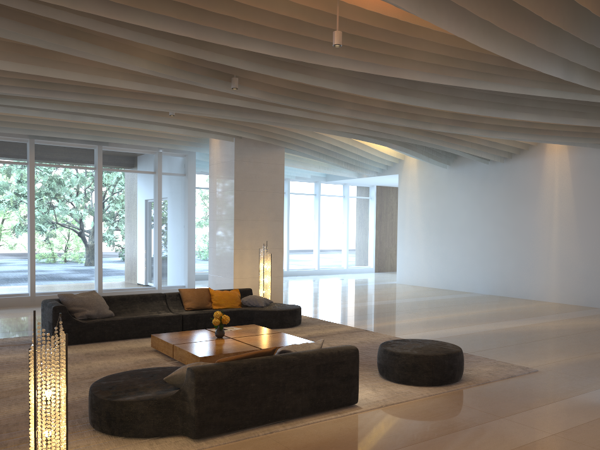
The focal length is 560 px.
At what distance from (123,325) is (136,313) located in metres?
0.63

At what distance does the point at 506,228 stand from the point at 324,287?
17.3 ft

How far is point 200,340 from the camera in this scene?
7.25 meters

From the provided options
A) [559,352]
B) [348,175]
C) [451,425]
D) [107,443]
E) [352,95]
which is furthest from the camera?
[348,175]

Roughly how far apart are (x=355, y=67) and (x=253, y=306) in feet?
15.9

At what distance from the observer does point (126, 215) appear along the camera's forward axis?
43.7 ft

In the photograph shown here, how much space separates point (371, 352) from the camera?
7544 mm

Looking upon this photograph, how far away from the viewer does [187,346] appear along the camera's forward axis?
685 cm

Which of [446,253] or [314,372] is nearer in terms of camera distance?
[314,372]

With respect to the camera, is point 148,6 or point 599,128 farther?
point 599,128

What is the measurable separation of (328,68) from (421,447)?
4.68 meters

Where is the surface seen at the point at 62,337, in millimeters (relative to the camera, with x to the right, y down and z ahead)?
(-1396, 661, 3312)

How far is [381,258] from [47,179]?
1374 cm

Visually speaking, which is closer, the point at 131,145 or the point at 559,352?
the point at 559,352

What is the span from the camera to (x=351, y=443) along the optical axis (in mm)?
4327

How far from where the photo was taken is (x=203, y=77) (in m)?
7.20

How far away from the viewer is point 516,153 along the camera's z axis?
14.1 meters

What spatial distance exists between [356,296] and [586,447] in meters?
9.94

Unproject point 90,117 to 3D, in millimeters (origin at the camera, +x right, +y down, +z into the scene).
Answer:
(-3641, -1868, 9966)

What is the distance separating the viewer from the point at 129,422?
14.3 feet

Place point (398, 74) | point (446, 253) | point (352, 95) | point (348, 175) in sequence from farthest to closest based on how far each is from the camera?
point (348, 175) → point (446, 253) → point (352, 95) → point (398, 74)

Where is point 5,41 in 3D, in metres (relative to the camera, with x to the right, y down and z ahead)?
(-3.35, -2.08, 6.58)

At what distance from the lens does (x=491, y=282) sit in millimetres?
14894
